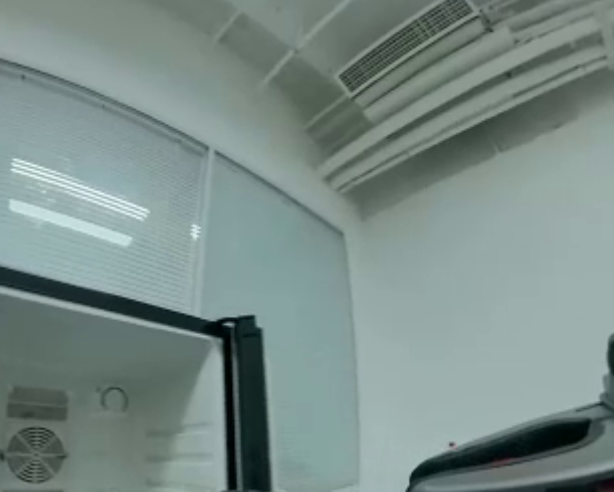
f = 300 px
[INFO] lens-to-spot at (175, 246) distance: 113 centimetres
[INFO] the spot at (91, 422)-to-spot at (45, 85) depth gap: 64 centimetres
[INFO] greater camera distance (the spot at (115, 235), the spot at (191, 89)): the spot at (191, 89)
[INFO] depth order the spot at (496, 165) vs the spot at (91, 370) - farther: the spot at (496, 165)
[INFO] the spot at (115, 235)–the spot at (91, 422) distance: 77 centimetres
